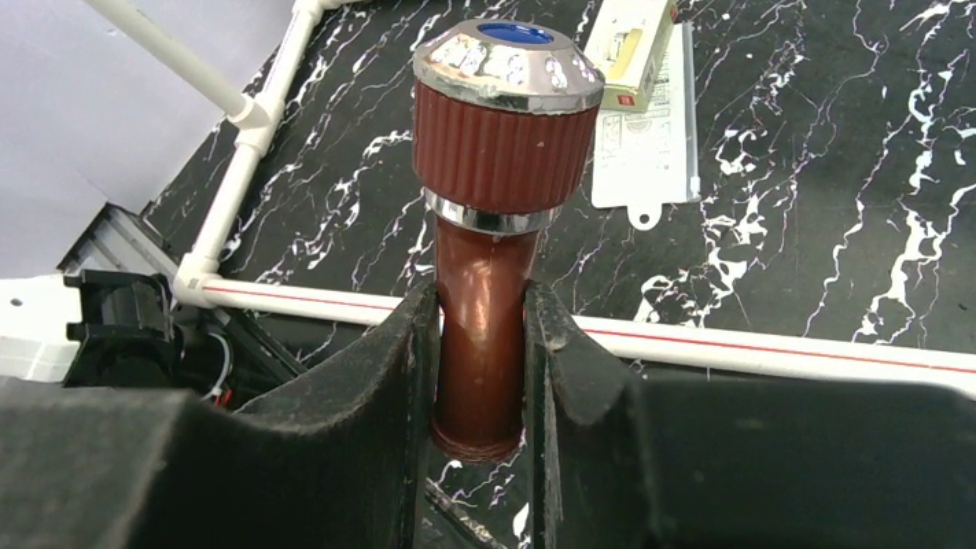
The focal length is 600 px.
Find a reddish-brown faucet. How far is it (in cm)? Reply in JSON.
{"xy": [509, 85], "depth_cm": 10.4}
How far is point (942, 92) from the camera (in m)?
0.409
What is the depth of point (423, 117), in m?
0.113
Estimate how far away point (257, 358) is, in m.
0.540
